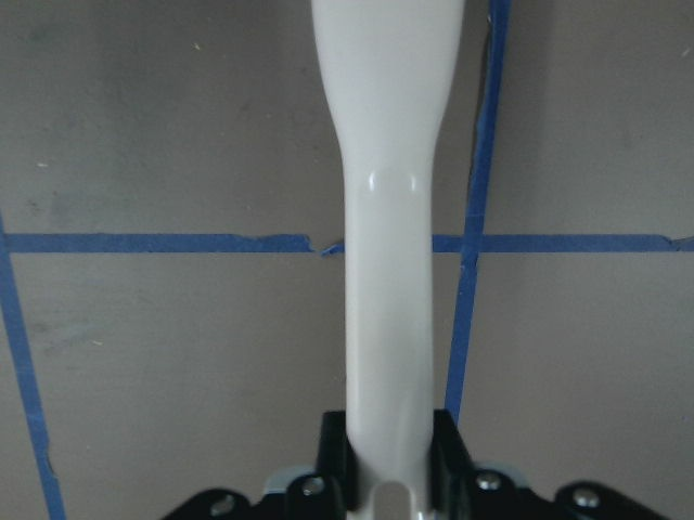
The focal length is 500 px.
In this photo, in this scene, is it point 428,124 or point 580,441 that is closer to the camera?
point 428,124

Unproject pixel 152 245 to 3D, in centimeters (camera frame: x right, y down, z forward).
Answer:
(-9.8, -0.8, 25.2)

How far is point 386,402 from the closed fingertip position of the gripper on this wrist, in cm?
3.4

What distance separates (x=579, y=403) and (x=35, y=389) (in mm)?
313

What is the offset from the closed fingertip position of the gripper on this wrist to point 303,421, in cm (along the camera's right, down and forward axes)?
(-3.9, 3.6, 13.5)

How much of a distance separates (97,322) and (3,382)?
0.219 feet

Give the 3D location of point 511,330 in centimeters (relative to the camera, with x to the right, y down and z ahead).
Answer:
(9.1, 3.9, 28.1)

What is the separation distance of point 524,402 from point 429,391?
187mm

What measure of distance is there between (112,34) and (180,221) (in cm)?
8.7

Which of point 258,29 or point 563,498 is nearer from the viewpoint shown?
point 563,498

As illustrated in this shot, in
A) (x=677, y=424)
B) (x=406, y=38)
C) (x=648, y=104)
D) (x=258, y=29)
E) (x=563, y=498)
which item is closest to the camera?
(x=563, y=498)

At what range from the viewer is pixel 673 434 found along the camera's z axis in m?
0.315

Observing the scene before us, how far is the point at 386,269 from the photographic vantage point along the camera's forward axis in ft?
0.444

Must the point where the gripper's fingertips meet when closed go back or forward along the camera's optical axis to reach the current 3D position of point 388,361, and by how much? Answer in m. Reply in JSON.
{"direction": "back", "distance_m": 0.026}

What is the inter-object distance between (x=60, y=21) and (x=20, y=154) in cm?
6.3

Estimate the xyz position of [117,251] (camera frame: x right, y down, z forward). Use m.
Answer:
(-0.116, -0.005, 0.252)

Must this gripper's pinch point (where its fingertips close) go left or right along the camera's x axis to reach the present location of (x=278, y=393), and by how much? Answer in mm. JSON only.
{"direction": "left", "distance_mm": 52}

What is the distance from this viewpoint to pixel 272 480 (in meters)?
0.306

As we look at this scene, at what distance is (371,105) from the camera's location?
0.440 ft

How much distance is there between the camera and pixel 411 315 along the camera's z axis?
0.135 m

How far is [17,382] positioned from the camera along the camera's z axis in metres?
0.274

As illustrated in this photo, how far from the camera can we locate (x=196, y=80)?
226 millimetres

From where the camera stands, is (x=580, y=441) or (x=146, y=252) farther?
(x=580, y=441)

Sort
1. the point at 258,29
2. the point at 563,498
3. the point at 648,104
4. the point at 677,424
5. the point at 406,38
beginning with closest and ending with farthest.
the point at 563,498, the point at 406,38, the point at 258,29, the point at 648,104, the point at 677,424

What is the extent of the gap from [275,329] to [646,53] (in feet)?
0.741

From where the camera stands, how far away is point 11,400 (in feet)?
0.912

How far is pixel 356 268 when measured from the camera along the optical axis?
0.137m
